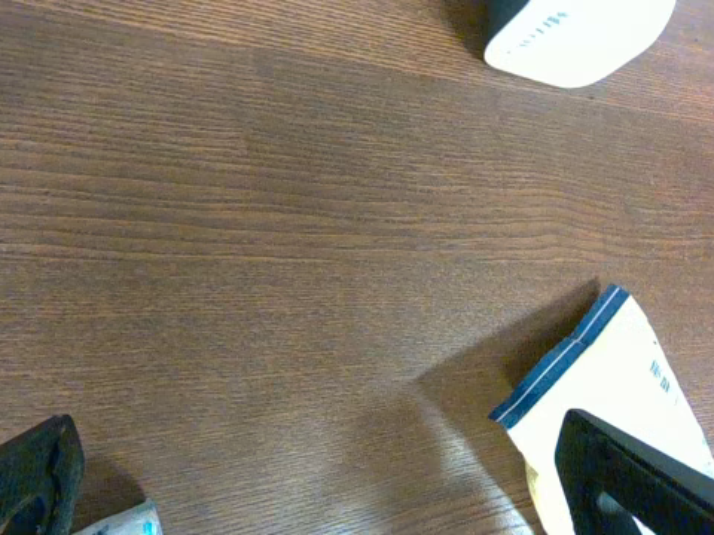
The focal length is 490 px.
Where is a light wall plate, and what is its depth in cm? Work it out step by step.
Location: (564, 42)
Opposite edges: (488, 43), (650, 43)
Size in the image = 650 - 488 = 162 px
Physical size ~ 9.1 cm
Distance from the camera = focal length * physical size / size in the image = 490 * 9.1 / 162 = 27.5 cm
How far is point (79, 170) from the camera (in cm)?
20.2
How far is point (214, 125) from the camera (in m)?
0.226
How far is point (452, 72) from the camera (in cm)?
28.1
